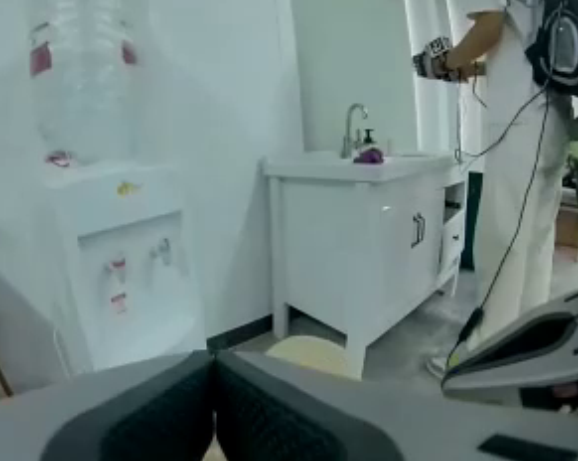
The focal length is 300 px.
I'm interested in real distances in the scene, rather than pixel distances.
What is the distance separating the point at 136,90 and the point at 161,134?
0.375 m

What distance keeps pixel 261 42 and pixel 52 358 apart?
1.453 m

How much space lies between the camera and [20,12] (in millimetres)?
514

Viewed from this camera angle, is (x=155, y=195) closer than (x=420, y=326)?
Yes

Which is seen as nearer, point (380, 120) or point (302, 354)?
point (302, 354)

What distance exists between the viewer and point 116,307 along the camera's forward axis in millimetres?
547

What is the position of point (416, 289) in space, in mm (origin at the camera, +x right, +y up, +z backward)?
(535, -246, -1277)

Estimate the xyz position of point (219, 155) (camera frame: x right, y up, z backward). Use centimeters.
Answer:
(-25.0, 27.6, -106.5)

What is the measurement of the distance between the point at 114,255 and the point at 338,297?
0.796m

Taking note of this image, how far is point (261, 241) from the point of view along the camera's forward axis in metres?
1.274

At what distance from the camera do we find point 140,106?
1.863 ft

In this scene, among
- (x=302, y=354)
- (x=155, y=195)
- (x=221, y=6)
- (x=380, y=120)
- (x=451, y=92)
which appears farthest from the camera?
(x=451, y=92)

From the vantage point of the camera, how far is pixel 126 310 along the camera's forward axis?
567 mm

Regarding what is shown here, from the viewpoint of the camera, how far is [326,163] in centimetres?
99.8

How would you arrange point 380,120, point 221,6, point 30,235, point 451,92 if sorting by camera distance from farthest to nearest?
point 451,92
point 380,120
point 221,6
point 30,235

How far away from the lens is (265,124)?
118.2cm

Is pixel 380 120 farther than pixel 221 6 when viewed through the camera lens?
Yes

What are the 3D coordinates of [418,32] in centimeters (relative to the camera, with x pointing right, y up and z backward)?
(113.1, 155.1, -217.0)

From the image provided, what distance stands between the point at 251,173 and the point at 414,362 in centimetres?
103.0

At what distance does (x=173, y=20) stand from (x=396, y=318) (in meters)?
1.388

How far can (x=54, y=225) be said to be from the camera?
414 mm

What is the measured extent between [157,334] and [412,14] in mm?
2831

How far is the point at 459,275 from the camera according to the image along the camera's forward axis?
195.5 cm
